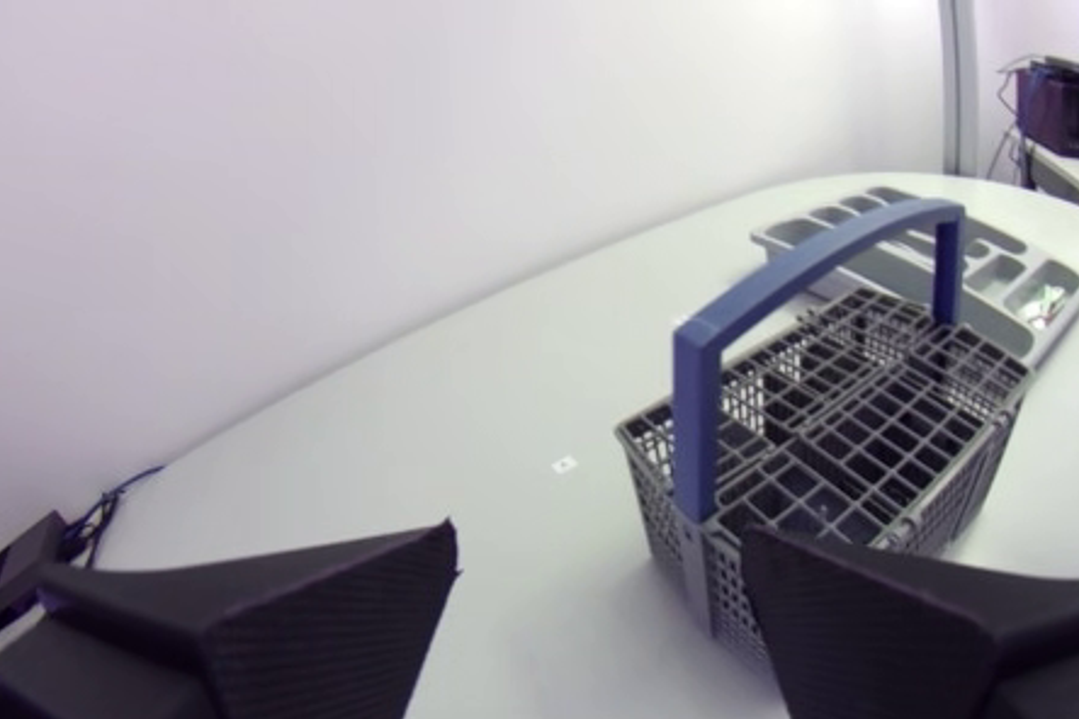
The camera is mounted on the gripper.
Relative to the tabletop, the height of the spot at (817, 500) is 11 centimetres.
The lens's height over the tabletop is 31 centimetres.
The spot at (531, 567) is 0 centimetres above the tabletop.
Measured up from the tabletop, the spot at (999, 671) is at 26 centimetres.
